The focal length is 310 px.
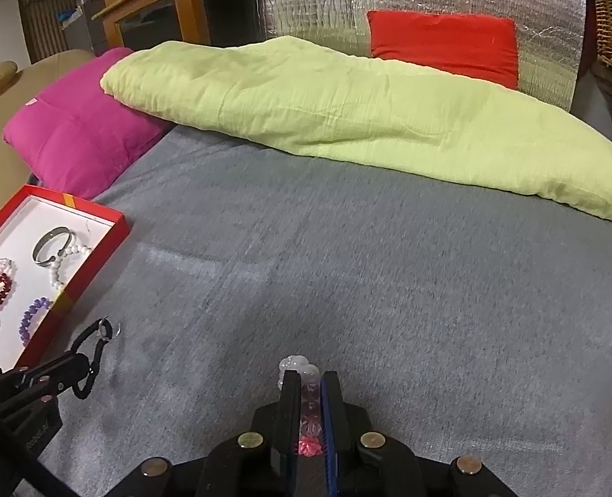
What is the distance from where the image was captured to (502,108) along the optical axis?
0.35 m

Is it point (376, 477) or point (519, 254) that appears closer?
point (376, 477)

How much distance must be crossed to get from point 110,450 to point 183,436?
0.209 feet

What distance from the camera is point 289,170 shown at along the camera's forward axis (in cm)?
39.2

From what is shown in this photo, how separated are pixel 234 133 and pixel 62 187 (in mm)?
304

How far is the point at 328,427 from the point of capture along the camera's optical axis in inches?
3.10

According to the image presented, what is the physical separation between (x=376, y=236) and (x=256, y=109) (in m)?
0.24

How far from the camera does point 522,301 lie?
0.700 feet

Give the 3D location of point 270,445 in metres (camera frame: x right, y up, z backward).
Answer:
(-0.009, -0.051, -0.069)

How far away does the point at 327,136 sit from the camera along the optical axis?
0.39m

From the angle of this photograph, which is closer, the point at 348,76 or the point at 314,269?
the point at 314,269

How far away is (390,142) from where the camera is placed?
0.38 m

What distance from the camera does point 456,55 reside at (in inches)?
24.72

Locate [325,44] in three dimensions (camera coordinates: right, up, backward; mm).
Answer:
(61, 655, -840)

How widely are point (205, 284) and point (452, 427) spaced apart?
0.22 metres

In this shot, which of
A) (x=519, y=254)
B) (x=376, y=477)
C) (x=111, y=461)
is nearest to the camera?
(x=376, y=477)

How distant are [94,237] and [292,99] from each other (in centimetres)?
30.3

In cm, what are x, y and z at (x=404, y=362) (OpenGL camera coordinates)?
(6.6, -7.4, -18.9)

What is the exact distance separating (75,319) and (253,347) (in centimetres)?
19.9

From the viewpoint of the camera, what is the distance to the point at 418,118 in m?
0.36

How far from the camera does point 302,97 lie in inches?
14.83

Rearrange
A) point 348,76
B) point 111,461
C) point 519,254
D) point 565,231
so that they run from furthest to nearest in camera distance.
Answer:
1. point 348,76
2. point 565,231
3. point 519,254
4. point 111,461

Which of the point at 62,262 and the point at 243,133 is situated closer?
the point at 62,262
